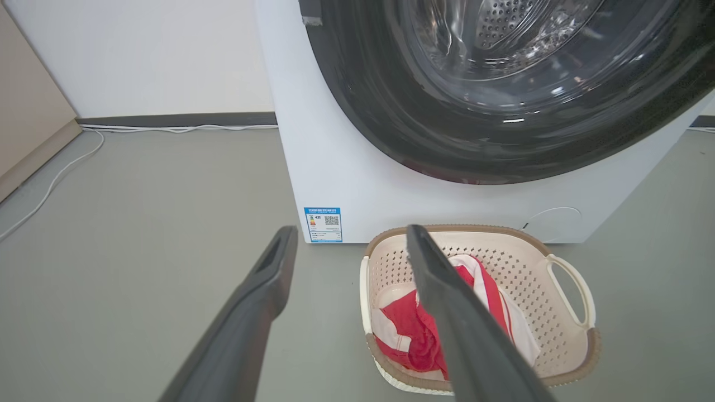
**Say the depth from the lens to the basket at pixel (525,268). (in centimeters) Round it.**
about 43cm

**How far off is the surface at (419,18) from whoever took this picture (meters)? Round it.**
about 0.30m

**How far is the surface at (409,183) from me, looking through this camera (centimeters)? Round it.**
about 43cm

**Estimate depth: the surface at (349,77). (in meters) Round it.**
about 0.30m

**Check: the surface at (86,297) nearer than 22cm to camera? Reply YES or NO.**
NO

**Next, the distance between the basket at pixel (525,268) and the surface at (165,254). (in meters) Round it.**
about 0.69m

